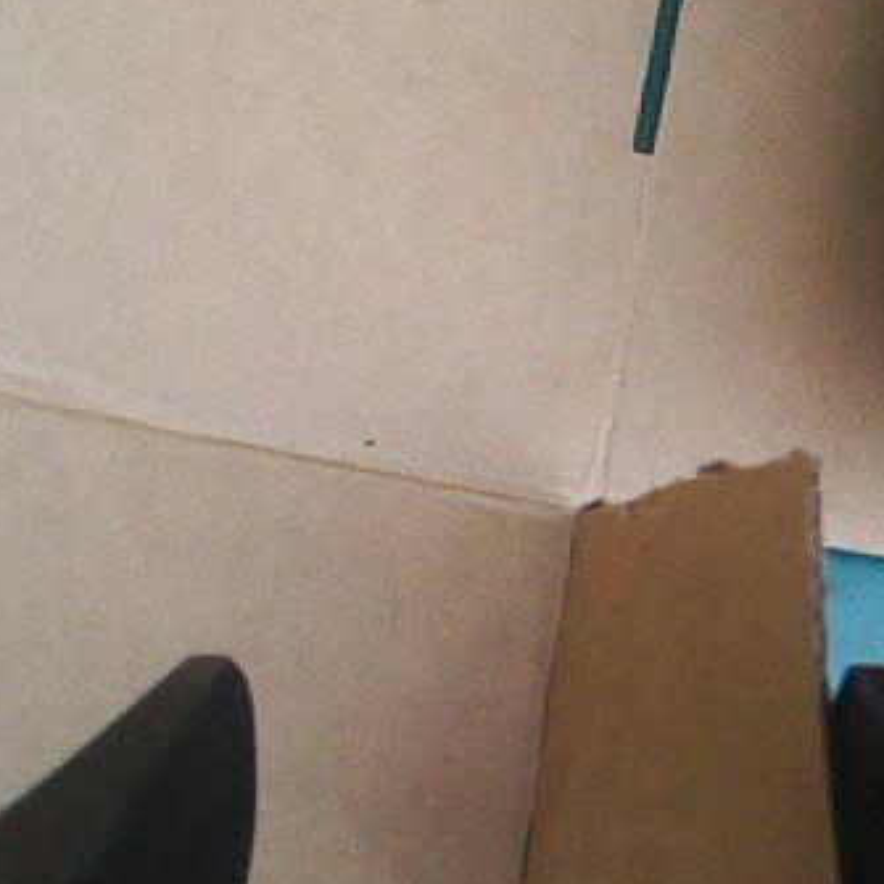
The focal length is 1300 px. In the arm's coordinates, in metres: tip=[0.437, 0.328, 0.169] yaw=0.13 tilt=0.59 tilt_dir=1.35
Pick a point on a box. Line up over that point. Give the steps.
Box: at (191, 262)
Where the gripper would land: (415, 715)
Offset right in the picture ≈ -0.038 m
Offset up in the picture ≈ 0.067 m
Picture right, in the arm's axes = (cos(yaw), sin(yaw)) = (cos(0.13), sin(0.13)) = (0.992, 0.130)
Picture up, in the arm's axes = (-sin(yaw), cos(yaw)) = (-0.130, 0.992)
Move = offset right × picture right + offset up × picture up = -0.038 × (0.992, 0.130) + 0.067 × (-0.130, 0.992) = (-0.046, 0.062) m
New position = tip + move = (0.437, 0.328) + (-0.046, 0.062) = (0.391, 0.390) m
Distance to move = √((-0.046)² + 0.062²) = 0.077 m
Lined up before the move (within 0.02 m)? 0.077 ≥ 0.02, so no
